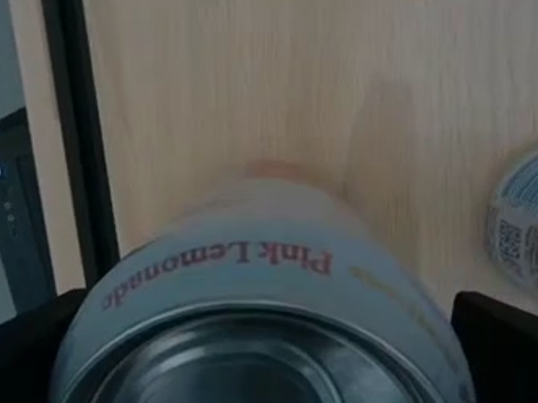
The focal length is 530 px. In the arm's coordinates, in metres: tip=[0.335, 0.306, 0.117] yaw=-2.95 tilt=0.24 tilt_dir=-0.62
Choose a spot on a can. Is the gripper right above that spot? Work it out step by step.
Can: pixel (264, 392)
Going straight down, the gripper lands at: (281, 317)
Error right in the image ≈ 0.001 m
Error up in the image ≈ 0.003 m
Image right, in the arm's axes = (cos(yaw), sin(yaw)) = (cos(-2.95), sin(-2.95)) = (-0.982, -0.190)
Image up, in the arm's axes = (-sin(yaw), cos(yaw)) = (0.190, -0.982)
Move = error right × image right + error up × image up = 0.001 × (-0.982, -0.190) + 0.003 × (0.190, -0.982) = (0.000, -0.003) m
Target = tip + move = (0.335, 0.306) + (0.000, -0.003) = (0.335, 0.303) m
Length of the move = √(0.000² + (-0.003)²) = 0.003 m
Lined up (within 0.02 m)? 0.003 < 0.02, so yes
